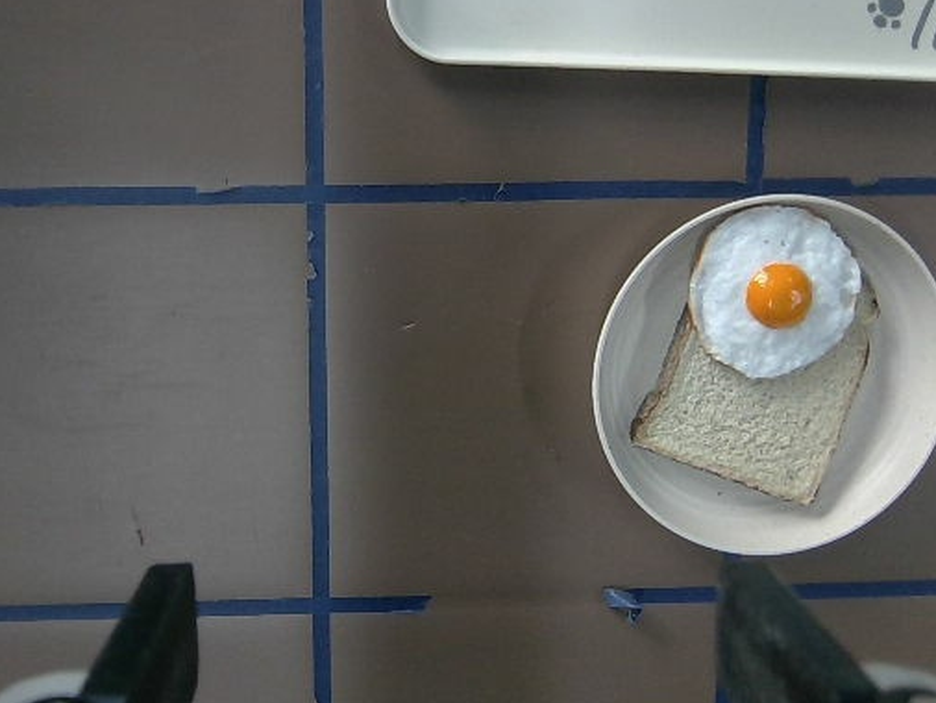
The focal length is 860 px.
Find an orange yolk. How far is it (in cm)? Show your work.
Position in the image: (777, 291)
Endpoints: (746, 296), (811, 296)
Size in pixels = 811 - 746 = 65 px
Physical size ~ 3.2 cm
Depth = focal length * physical size / size in pixels = 860 * 3.2 / 65 = 42.3 cm
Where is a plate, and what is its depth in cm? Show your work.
Position in the image: (892, 426)
Endpoints: (773, 195), (773, 554)
Size in pixels = 554 - 195 = 359 px
Physical size ~ 19.8 cm
Depth = focal length * physical size / size in pixels = 860 * 19.8 / 359 = 47.4 cm
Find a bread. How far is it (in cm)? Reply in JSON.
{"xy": [766, 435], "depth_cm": 47.0}
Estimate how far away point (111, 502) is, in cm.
48.5
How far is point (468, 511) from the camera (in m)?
0.492
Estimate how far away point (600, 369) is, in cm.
45.3
